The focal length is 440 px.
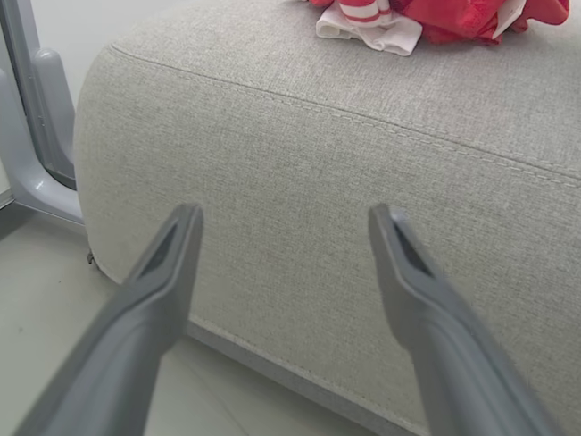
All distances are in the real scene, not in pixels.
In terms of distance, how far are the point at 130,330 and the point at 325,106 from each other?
0.21m

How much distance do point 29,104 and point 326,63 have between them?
0.48 m

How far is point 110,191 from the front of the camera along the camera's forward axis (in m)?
0.36

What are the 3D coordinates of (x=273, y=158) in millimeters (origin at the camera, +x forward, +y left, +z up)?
(272, 10, 38)

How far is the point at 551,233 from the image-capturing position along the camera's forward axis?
21.8cm

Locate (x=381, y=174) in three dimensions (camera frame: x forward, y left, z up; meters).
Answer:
(0.247, -0.052, 0.025)

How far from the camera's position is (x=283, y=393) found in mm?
475

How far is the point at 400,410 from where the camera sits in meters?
0.33

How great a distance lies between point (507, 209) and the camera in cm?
22.5

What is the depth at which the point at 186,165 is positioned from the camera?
303mm

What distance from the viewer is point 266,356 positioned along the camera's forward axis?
36.9 cm

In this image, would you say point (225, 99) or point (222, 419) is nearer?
point (225, 99)

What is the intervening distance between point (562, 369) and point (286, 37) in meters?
0.27

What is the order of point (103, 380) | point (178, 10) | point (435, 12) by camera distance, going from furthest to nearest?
point (178, 10) > point (435, 12) > point (103, 380)

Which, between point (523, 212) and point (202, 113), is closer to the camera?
point (523, 212)

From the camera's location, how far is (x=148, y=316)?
0.08 meters

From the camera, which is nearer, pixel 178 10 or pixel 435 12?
pixel 435 12

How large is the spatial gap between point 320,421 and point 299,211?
10.91 inches

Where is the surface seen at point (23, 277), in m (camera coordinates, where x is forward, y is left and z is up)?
(0.577, 0.348, -0.077)

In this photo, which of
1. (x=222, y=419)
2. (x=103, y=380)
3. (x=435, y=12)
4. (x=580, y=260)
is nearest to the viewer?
(x=103, y=380)

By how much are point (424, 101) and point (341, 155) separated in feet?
0.19

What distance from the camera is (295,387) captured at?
0.41m

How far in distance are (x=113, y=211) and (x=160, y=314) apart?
312 millimetres
